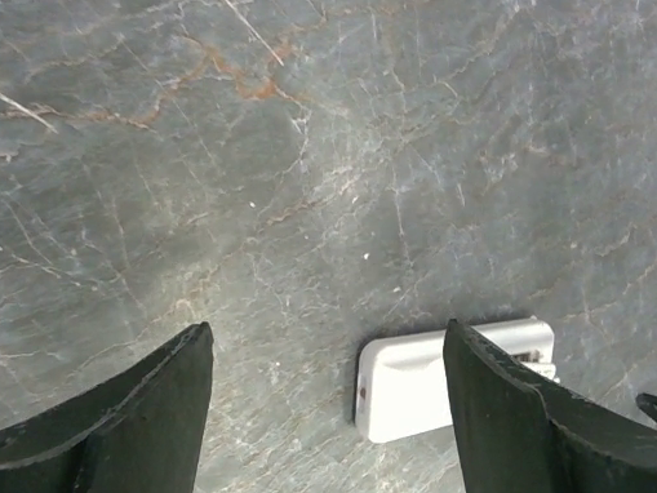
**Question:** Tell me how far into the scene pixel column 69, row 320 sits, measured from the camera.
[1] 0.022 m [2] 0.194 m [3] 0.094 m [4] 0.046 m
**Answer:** 2

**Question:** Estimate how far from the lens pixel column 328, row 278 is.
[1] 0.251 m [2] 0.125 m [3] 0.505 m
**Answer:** 1

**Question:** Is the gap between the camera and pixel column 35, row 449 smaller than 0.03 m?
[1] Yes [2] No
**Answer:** 2

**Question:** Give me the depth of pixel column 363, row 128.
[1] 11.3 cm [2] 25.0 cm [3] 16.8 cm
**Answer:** 2

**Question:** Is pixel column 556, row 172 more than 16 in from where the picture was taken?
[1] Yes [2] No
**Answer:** 2

